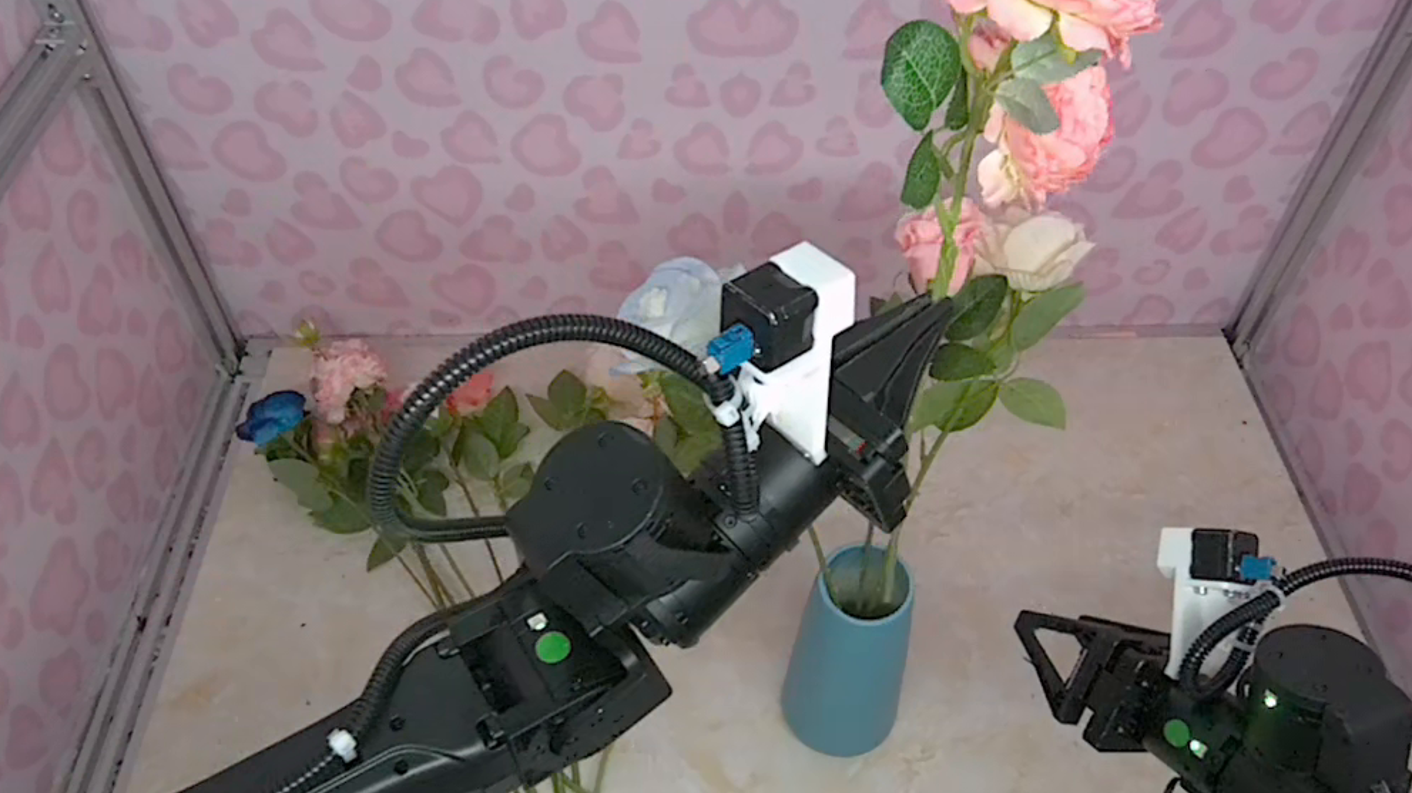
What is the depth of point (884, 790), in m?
0.896
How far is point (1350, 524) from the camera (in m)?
1.094
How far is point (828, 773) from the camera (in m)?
0.905
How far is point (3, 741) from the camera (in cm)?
88.9
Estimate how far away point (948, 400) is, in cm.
72.6
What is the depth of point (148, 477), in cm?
112.1
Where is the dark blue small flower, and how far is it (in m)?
(277, 416), 1.070 m
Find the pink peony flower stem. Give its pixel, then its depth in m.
(344, 369), 1.046 m
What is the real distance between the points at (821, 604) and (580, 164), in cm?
55.3
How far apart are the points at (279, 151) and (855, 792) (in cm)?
82.6
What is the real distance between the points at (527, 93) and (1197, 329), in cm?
81.8
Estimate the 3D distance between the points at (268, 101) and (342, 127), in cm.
7.1
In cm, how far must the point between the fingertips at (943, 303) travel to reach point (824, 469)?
10.6
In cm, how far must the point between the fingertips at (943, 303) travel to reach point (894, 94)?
13.3
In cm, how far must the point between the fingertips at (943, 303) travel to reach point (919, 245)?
16.3
